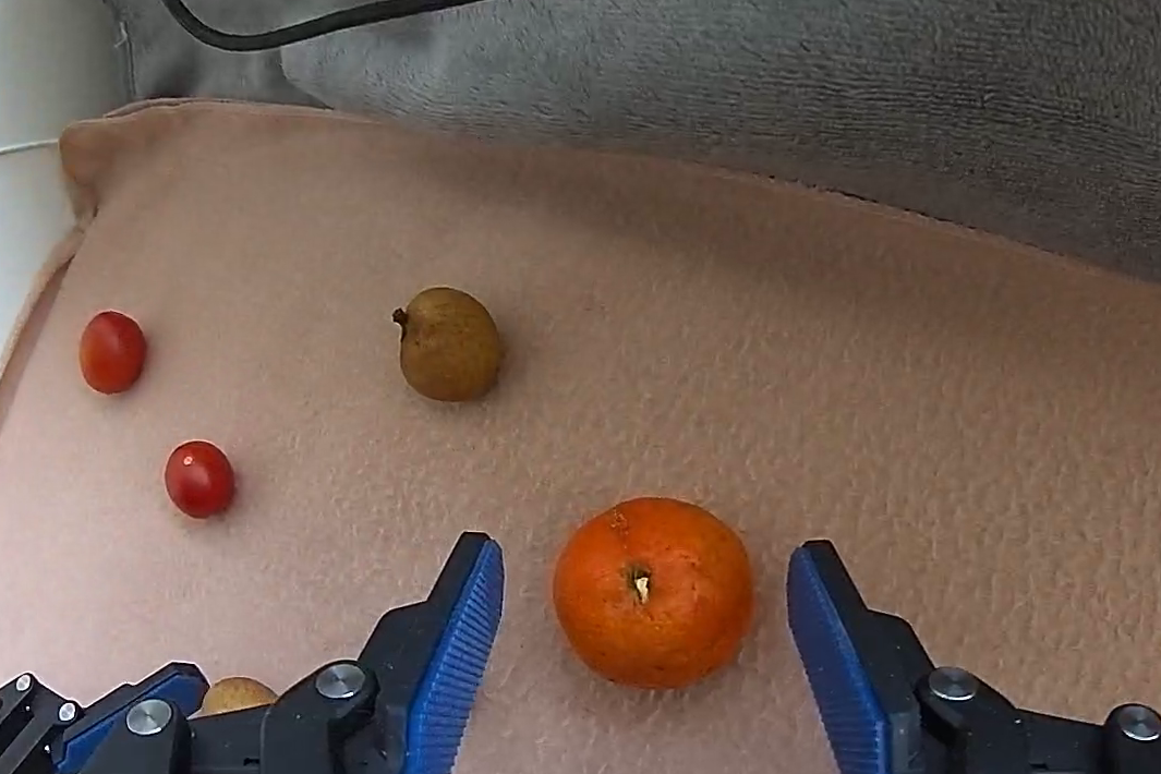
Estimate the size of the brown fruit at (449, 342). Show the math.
Physical size ≈ 2.9 cm
Opposite edges: (440, 287), (459, 400)
Size in the image = √((459 − 440)² + (400 − 287)²) = 115 px
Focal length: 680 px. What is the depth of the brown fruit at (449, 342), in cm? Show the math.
Distance from the camera = focal length × physical size / size in the image = 680 × 2.9 / 115 = 17.1 cm
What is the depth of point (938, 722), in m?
0.06
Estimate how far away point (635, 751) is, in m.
0.14
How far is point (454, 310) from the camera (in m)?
0.16
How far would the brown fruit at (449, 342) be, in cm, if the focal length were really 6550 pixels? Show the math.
Distance from the camera = focal length × physical size / size in the image = 6550 × 2.9 / 115 = 165.2 cm
